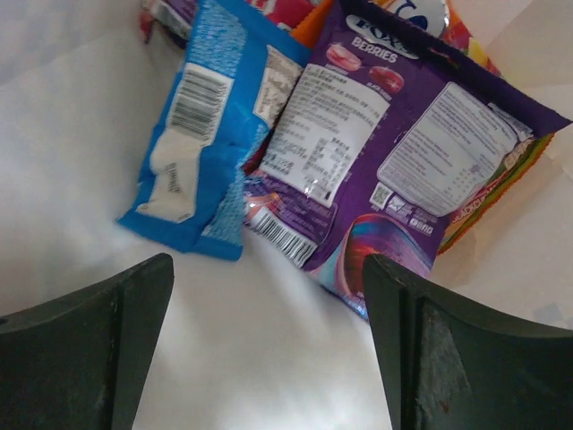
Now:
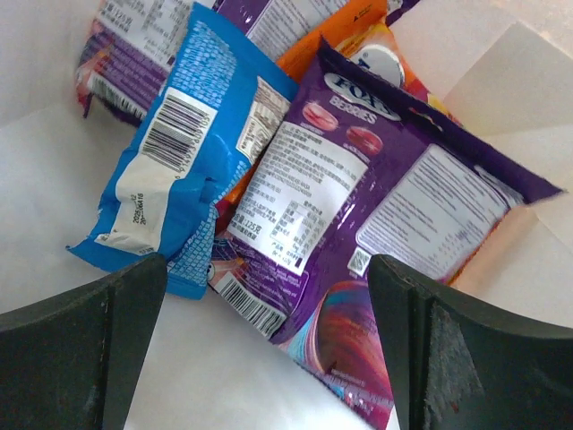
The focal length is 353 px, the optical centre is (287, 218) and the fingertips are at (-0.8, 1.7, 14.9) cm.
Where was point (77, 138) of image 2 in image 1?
[140, 61]
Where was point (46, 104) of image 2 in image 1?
[115, 26]
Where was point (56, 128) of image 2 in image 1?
[123, 50]
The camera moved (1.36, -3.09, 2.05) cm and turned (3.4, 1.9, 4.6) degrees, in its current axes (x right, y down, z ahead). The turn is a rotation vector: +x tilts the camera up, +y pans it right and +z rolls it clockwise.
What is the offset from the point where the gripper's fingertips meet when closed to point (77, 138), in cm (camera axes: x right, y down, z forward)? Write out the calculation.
In image 1: (140, 61)
Lens distortion: small
Without the rotation = (140, 61) rotated by (-3.4, -1.9, -4.6) degrees = (118, 96)
Disparity in y = 96 − 138 = -42 px
Pixels from centre = 96 − 218 = -122 px
Depth = (focal length × move down − pixels from centre × move ahead) / disparity = (353 × (-3.09) − (-122) × 2.05) / (-42) = (-1090.77 − (-250.1)) / (-42) = -840.67 / (-42) = 20.0 cm
Right of the camera = (x − centre x) × depth / focal length = (77 − 287) × 20.0 / 353 = -11.9 cm
Down from the camera = (y − centre y) × depth / focal length = (138 − 218) × 20.0 / 353 = -4.5 cm
From the fingertips = (right, down, depth) − fingertips = (-11.9, -4.5, 20.0) − (-0.8, 1.7, 14.9) = (-11.1, -6.2, 5.1) cm
Would the fingertips close on that exact spot? no
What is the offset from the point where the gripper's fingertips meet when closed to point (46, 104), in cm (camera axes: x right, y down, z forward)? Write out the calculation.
In image 1: (115, 26)
Lens distortion: small
Without the rotation = (115, 26) rotated by (-3.4, -1.9, -4.6) degrees = (92, 64)
Disparity in x = 92 − 46 = 46 px
Pixels from centre = 92 − 287 = -195 px
Depth = (focal length × move right − pixels from centre × move ahead) / disparity = (353 × 1.36 − (-195) × 2.05) / 46 = (480.08 − (-399.75)) / 46 = 879.83 / 46 = 19.1 cm
Right of the camera ≈ -13.2 cm
Down from the camera ≈ -6.2 cm
From the fingertips = (right, down, depth) − fingertips = (-13.2, -6.2, 19.1) − (-0.8, 1.7, 14.9) = (-12.4, -7.9, 4.2) cm
Would the fingertips close on that exact spot? no
